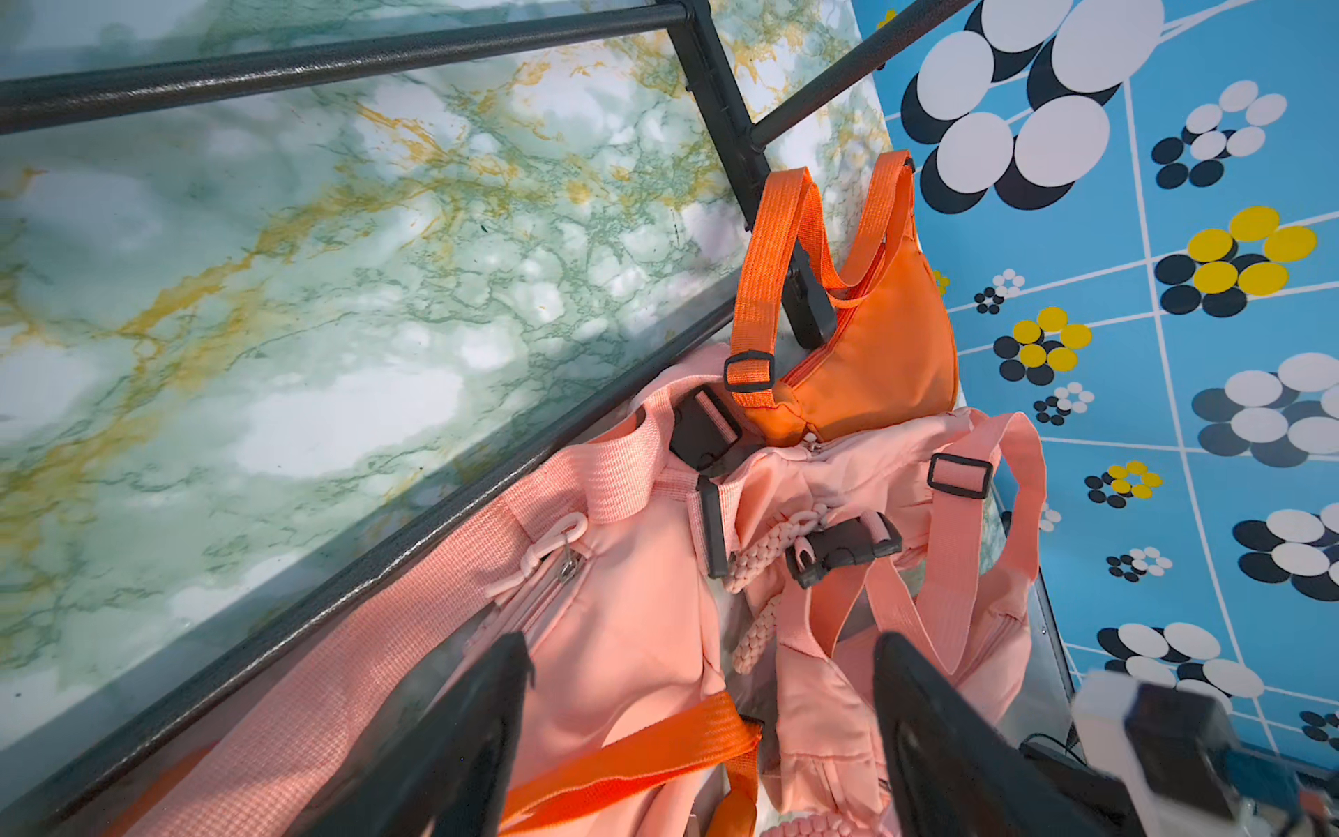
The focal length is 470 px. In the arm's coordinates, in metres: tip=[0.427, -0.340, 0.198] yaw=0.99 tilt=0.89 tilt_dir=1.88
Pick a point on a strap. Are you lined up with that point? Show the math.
Strap: at (704, 736)
Spot straight below the gripper: (472, 556)
Error right in the image ≈ 0.102 m
Error up in the image ≈ -0.084 m
Image right, in the arm's axes = (cos(yaw), sin(yaw)) = (cos(0.99), sin(0.99)) = (0.549, 0.836)
Image up, in the arm's axes = (-sin(yaw), cos(yaw)) = (-0.836, 0.549)
Move = error right × image right + error up × image up = 0.102 × (0.549, 0.836) + (-0.084) × (-0.836, 0.549) = (0.126, 0.039) m
Target = tip + move = (0.427, -0.340) + (0.126, 0.039) = (0.553, -0.301) m
Length of the move = √(0.126² + 0.039²) = 0.132 m
Lined up (within 0.02 m)? 0.132 ≥ 0.02, so no
